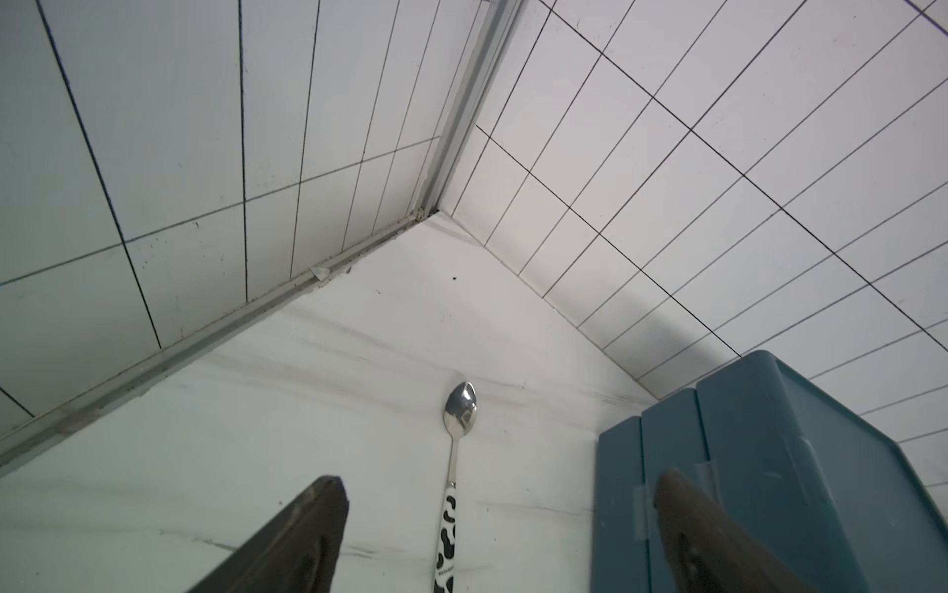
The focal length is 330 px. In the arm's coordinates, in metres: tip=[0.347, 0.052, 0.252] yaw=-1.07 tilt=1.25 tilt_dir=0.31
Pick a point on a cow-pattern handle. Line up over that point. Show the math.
Cow-pattern handle: pixel (446, 536)
Spot straight below the gripper: (332, 568)
Offset right in the picture ≈ 0.085 m
Offset up in the picture ≈ 0.023 m
Picture right, in the arm's axes = (cos(yaw), sin(yaw)) = (cos(-1.07), sin(-1.07)) = (0.480, -0.877)
Picture up, in the arm's axes = (-sin(yaw), cos(yaw)) = (0.877, 0.480)
Move = offset right · picture right + offset up · picture up = 0.085 · (0.480, -0.877) + 0.023 · (0.877, 0.480) = (0.061, -0.064) m
Goal = tip + move = (0.347, 0.052) + (0.061, -0.064) = (0.408, -0.012) m
Length of the move = √(0.061² + (-0.064)²) = 0.088 m
Lined up before moving (within 0.02 m)? 0.088 ≥ 0.02, so no
